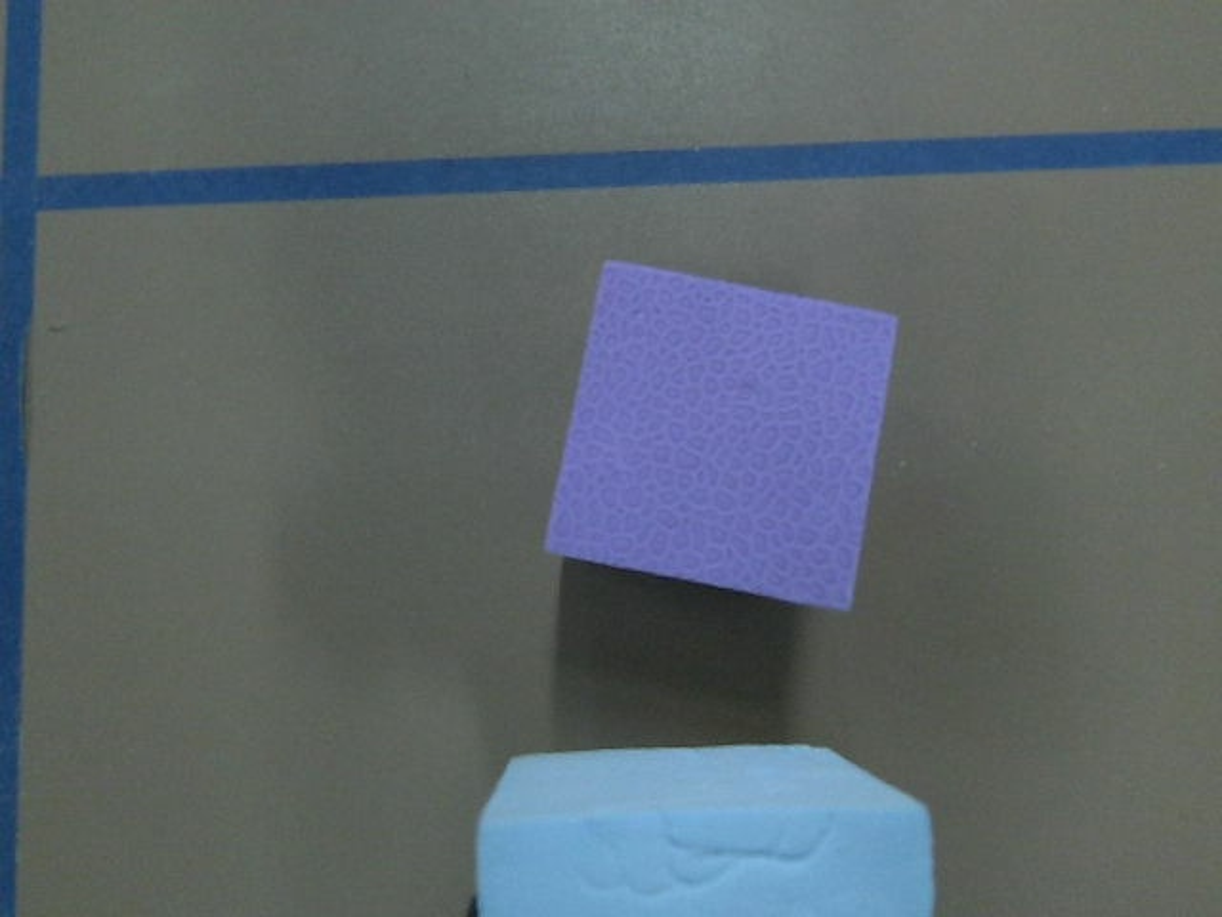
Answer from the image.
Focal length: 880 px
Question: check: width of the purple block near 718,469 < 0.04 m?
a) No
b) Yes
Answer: a) No

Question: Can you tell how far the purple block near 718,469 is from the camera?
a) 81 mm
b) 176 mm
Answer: b) 176 mm

